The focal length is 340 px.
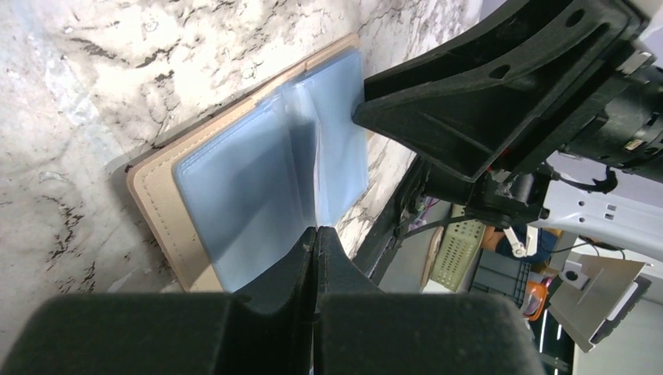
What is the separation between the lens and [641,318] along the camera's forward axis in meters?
2.862

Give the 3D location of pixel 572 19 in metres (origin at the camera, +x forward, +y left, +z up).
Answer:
(0.142, -0.101, 0.073)

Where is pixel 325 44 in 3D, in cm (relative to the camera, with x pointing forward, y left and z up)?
(18.1, 0.5, 7.9)

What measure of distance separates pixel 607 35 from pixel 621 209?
0.322m

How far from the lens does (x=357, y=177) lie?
0.229 meters

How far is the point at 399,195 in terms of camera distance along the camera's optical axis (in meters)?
0.401

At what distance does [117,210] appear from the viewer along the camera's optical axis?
105mm

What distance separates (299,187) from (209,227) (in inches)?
2.34

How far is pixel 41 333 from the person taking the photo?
0.031m

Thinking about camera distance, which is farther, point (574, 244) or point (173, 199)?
point (574, 244)

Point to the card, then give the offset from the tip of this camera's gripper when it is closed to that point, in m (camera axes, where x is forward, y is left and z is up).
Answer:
(319, 168), offset (0.038, 0.001, 0.031)

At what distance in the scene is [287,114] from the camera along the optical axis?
156mm

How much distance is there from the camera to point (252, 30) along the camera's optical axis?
133mm

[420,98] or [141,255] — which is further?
[420,98]

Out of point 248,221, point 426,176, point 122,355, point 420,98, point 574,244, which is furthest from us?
point 574,244

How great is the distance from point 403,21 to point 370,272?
257 mm

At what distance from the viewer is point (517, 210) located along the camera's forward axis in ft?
1.260

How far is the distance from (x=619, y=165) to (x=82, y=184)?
0.254 m
